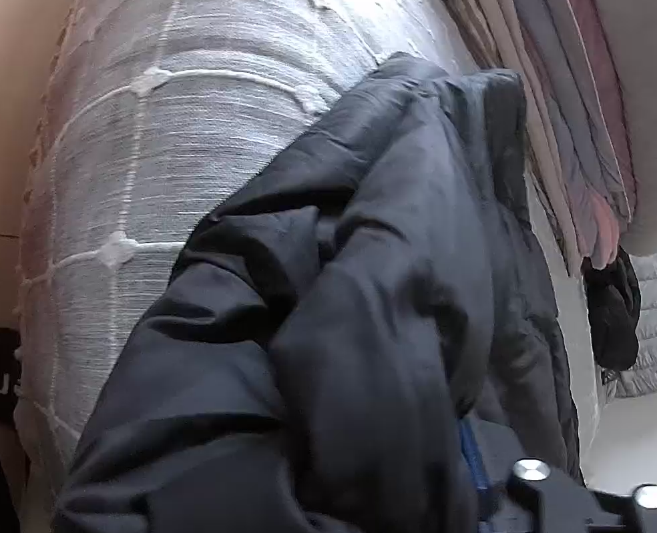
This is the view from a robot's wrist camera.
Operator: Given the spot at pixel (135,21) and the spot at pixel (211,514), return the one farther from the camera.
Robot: the spot at pixel (135,21)
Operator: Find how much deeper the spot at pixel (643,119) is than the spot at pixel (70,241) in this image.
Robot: 42.0 cm
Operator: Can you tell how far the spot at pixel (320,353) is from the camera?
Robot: 8.1 cm
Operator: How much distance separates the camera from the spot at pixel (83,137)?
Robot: 15.1 cm
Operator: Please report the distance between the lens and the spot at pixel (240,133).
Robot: 14.6 cm
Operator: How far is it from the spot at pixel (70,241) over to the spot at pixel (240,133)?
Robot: 8.1 cm
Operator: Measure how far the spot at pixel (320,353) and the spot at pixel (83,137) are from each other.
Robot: 14.8 cm
